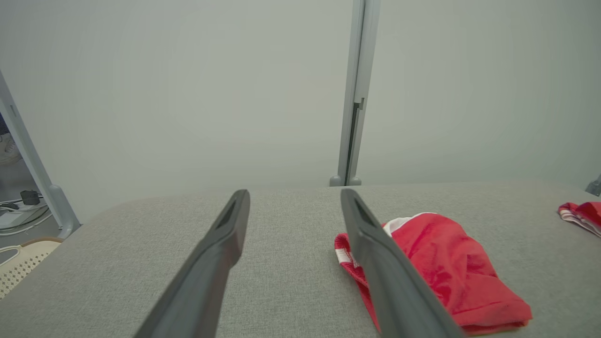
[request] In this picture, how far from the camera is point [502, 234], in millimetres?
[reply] Around 334 millimetres.
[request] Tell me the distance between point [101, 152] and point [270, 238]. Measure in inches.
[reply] Best guess: 28.5 inches.
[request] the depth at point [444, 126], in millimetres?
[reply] It's roughly 747 millimetres from the lens.
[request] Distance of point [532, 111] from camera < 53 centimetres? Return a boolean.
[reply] false
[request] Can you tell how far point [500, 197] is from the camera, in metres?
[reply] The depth is 0.447 metres.
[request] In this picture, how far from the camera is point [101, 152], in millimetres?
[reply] Estimated at 710 millimetres.
